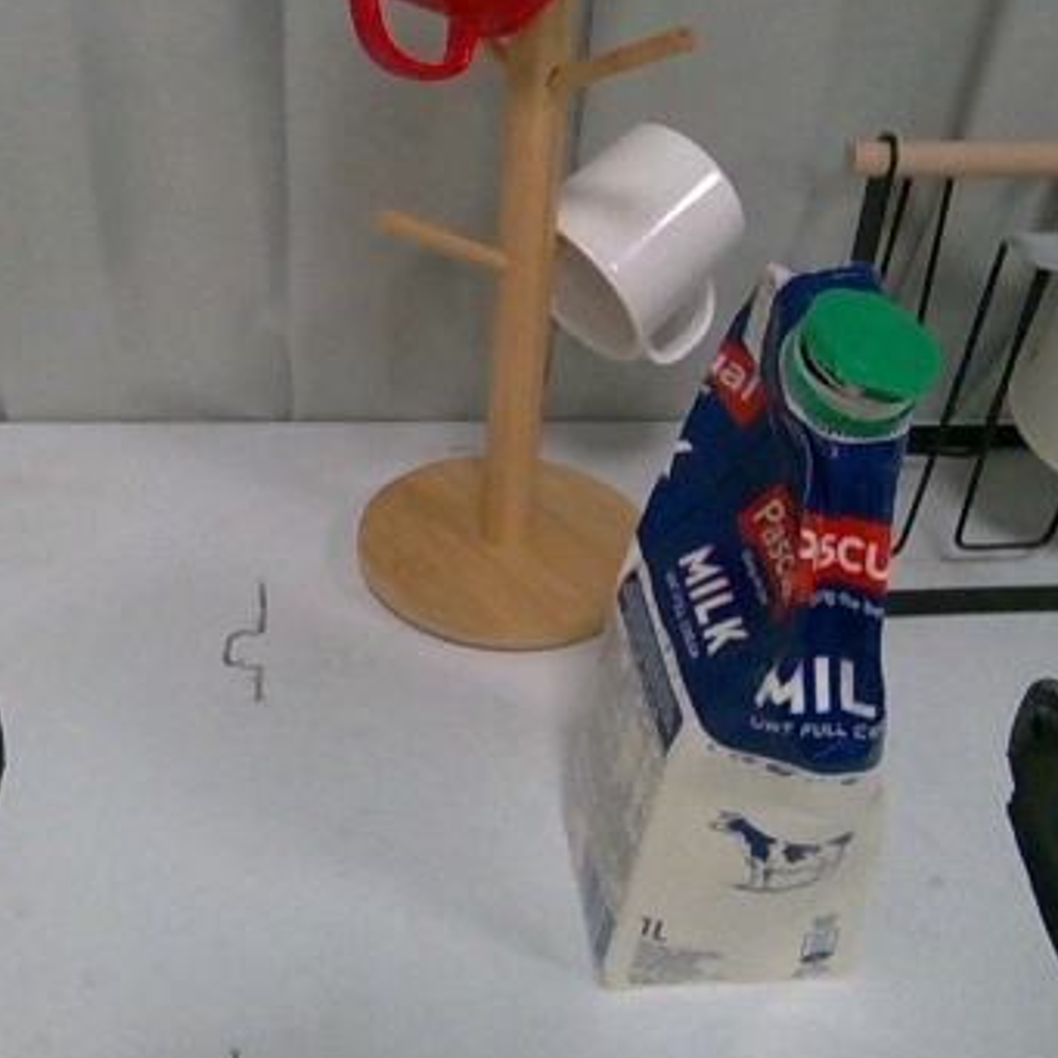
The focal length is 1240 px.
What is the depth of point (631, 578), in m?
0.37
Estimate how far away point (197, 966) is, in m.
0.38
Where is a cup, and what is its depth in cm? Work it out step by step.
Position in the image: (650, 215)
Endpoints: (604, 356), (677, 135)
Size in the image = √((677 - 604)² + (356 - 135)²) = 233 px
Actual size ≈ 9.1 cm
Depth = focal length × actual size / size in the image = 1240 × 9.1 / 233 = 48.4 cm
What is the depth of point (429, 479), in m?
0.57
